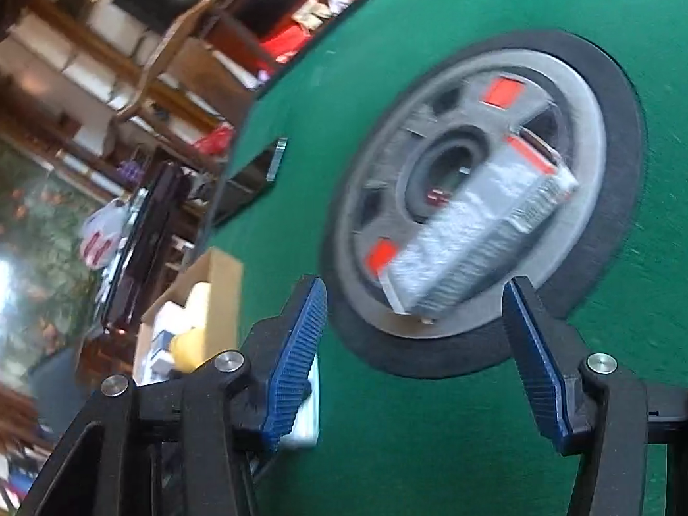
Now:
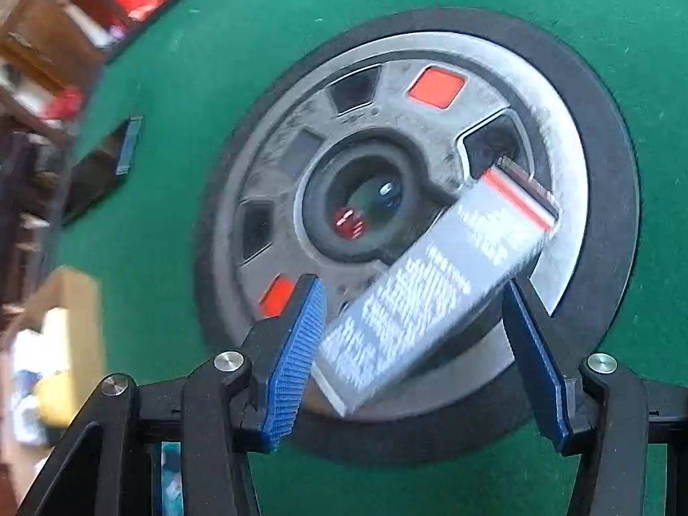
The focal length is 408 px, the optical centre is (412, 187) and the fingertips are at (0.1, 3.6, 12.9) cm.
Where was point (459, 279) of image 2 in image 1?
[486, 209]
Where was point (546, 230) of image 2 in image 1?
[548, 173]
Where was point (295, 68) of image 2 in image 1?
[406, 88]
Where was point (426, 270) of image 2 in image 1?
[465, 205]
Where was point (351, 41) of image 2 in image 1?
[446, 63]
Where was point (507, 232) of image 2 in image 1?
[518, 175]
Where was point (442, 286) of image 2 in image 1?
[472, 213]
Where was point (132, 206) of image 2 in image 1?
[276, 203]
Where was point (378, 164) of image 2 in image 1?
[460, 151]
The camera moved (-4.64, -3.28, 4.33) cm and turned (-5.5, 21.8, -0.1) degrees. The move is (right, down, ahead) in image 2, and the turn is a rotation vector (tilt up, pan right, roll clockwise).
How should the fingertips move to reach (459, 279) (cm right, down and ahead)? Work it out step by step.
Match in image 1: (486, 209)
Lens distortion: small
Without the rotation = (486, 209) rotated by (5.5, -21.8, 0.1) degrees = (329, 169)
Disparity in x = 329 - 459 = -130 px
Pixels from centre = 329 - 412 = -83 px
Depth = (focal length * move right - pixels from centre * move ahead) / disparity = (408 * (-4.64) - (-83) * 4.33) / (-130) = (-1893.12 - (-359.39)) / (-130) = -1533.73 / (-130) = 11.8 cm
Right of the camera = (x - centre x) * depth / focal length = (459 - 412) * 11.8 / 408 = 1.4 cm
Down from the camera = (y - centre y) * depth / focal length = (279 - 187) * 11.8 / 408 = 2.7 cm
From the fingertips = (right, down, depth) - fingertips = (1.4, 2.7, 11.8) - (0.1, 3.6, 12.9) = (1.3, -0.9, -1.1) cm
Between the fingers? maybe
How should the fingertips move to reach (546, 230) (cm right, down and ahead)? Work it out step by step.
Match in image 1: (548, 173)
Lens distortion: small
Without the rotation = (548, 173) rotated by (5.5, -21.8, 0.1) degrees = (388, 135)
Disparity in x = 388 - 546 = -158 px
Pixels from centre = 388 - 412 = -24 px
Depth = (focal length * move right - pixels from centre * move ahead) / disparity = (408 * (-4.64) - (-24) * 4.33) / (-158) = (-1893.12 - (-103.92)) / (-158) = -1789.2 / (-158) = 11.3 cm
Right of the camera ≈ 3.9 cm
Down from the camera ≈ 1.2 cm
From the fingertips = (right, down, depth) - fingertips = (3.9, 1.2, 11.3) - (0.1, 3.6, 12.9) = (3.8, -2.4, -1.6) cm
Between the fingers? no
